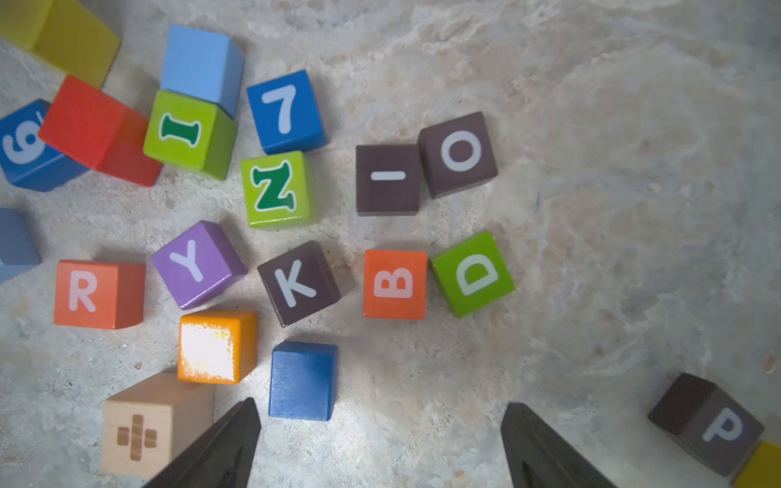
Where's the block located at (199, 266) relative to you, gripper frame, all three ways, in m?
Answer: To get to the block located at (199, 266): 0.087m left, 0.026m up and 0.052m forward.
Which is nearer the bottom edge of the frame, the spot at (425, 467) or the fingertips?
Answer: The spot at (425, 467) is closer to the bottom edge than the fingertips.
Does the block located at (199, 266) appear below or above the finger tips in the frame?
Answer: The block located at (199, 266) appears above the finger tips in the frame.
